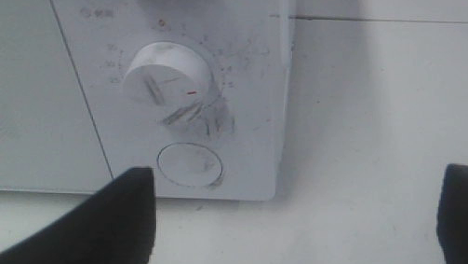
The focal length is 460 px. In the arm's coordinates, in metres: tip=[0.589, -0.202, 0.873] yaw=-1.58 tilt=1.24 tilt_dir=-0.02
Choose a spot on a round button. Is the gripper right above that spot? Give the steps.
Round button: pixel (191, 164)
Going straight down, the gripper lands: below the picture
Offset right in the picture ≈ -0.052 m
Offset up in the picture ≈ 0.095 m
Picture right, in the arm's axes = (cos(yaw), sin(yaw)) = (cos(-1.58), sin(-1.58)) = (-0.009, -1.000)
Picture up, in the arm's axes = (-sin(yaw), cos(yaw)) = (1.000, -0.009)
Move = offset right × picture right + offset up × picture up = -0.052 × (-0.009, -1.000) + 0.095 × (1.000, -0.009) = (0.095, 0.051) m
New position = tip + move = (0.589, -0.202) + (0.095, 0.051) = (0.684, -0.151) m
Length of the move = √(0.095² + 0.051²) = 0.108 m
Lined up (within 0.02 m)? 0.108 ≥ 0.02, so no
